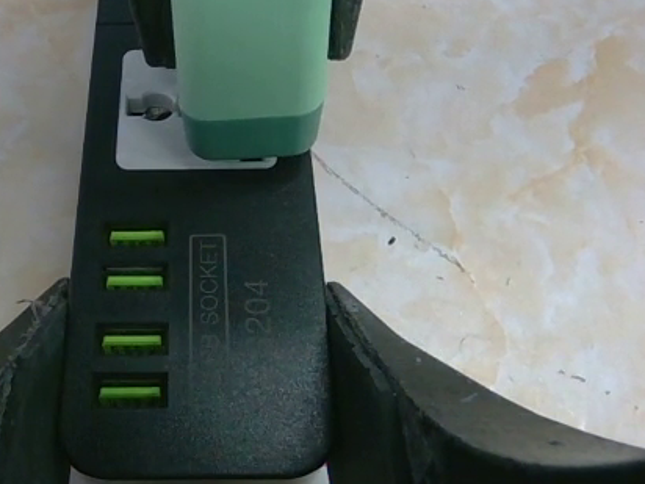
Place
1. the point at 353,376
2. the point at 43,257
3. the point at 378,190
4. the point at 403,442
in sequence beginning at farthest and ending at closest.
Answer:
the point at 378,190, the point at 43,257, the point at 353,376, the point at 403,442

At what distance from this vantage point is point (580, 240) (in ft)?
0.663

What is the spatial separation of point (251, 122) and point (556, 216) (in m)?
0.114

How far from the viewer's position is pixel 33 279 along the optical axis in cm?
16.6

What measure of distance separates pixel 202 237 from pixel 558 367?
0.336 feet

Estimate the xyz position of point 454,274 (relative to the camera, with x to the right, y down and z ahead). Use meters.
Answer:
(0.034, 0.009, 0.190)

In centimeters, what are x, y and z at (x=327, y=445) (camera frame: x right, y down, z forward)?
(0.0, 3.4, 11.7)

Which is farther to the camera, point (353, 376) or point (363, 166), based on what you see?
point (363, 166)

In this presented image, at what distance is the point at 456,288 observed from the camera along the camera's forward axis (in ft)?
0.618

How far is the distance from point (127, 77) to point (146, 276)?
4.7cm

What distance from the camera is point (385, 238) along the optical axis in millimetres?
191

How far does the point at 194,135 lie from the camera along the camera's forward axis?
0.408 ft

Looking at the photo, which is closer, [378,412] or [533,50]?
[378,412]

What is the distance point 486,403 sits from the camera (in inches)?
3.50

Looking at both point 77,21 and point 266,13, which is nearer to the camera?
point 266,13

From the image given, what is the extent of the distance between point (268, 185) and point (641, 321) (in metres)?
0.113

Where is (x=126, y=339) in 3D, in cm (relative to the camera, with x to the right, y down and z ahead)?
(-3.6, 1.8, 12.0)

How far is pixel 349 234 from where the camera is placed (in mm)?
190

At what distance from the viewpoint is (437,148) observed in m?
0.208

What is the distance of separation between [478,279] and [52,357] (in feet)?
0.391

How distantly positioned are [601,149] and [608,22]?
0.055 meters

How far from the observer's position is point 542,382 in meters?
0.181

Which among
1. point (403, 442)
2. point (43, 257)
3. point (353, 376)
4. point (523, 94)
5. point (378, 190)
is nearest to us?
point (403, 442)
